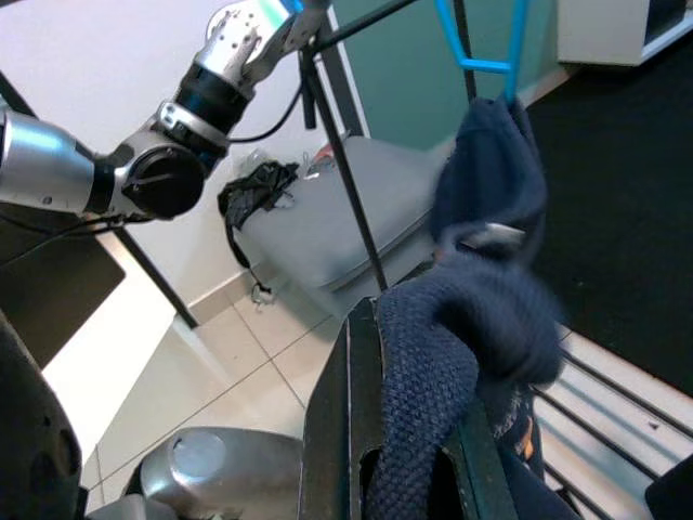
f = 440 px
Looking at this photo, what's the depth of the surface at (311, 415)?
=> About 71 mm.
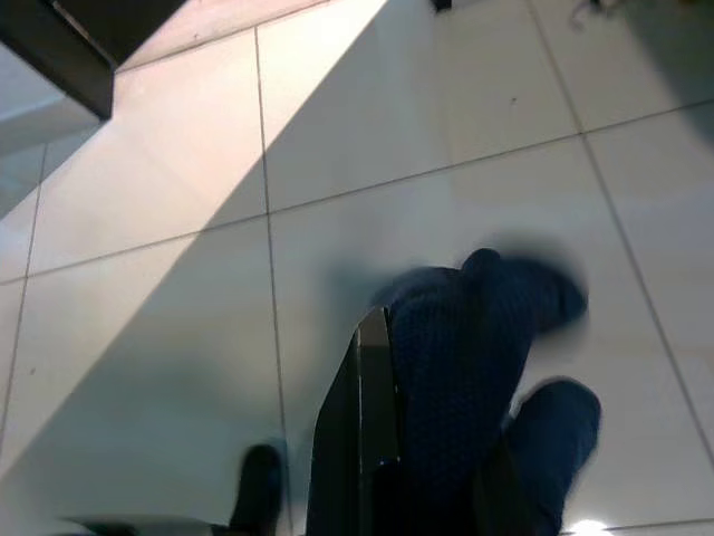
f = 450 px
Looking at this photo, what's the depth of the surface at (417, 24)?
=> About 803 mm.
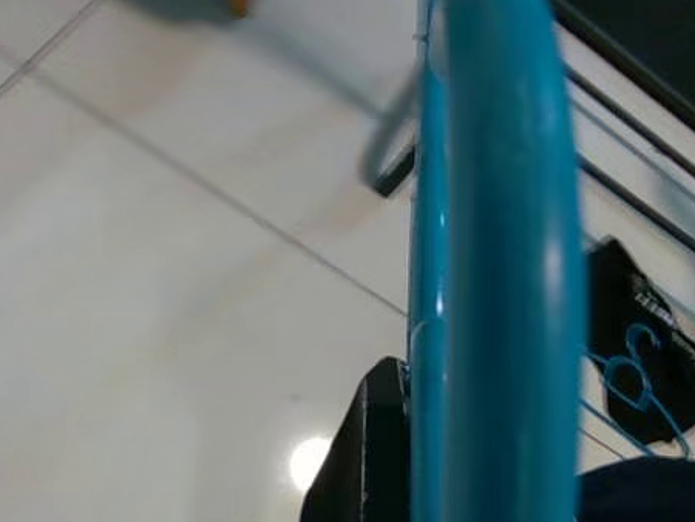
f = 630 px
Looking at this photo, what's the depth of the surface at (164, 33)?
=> About 863 mm.
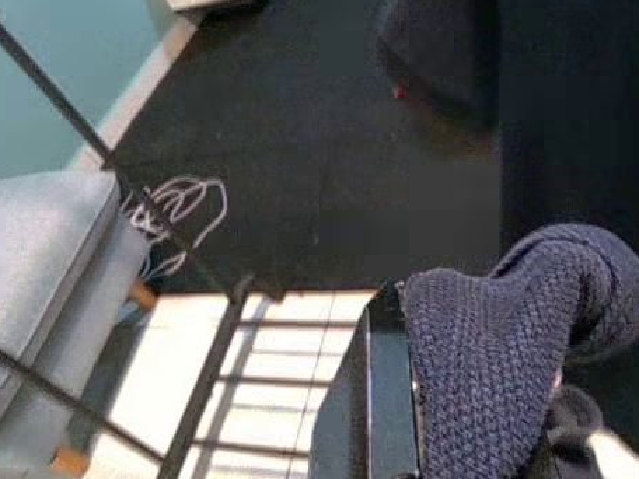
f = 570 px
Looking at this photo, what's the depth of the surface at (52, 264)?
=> About 868 mm.
